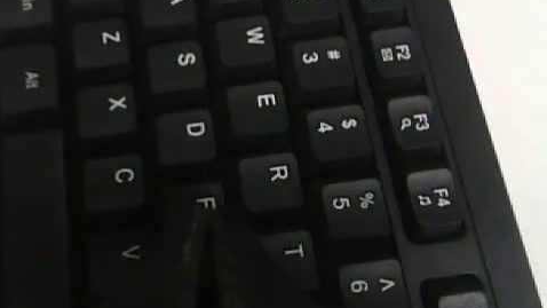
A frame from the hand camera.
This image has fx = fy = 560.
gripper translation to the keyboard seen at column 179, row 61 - 6 mm left / 36 mm up / 43 mm forward
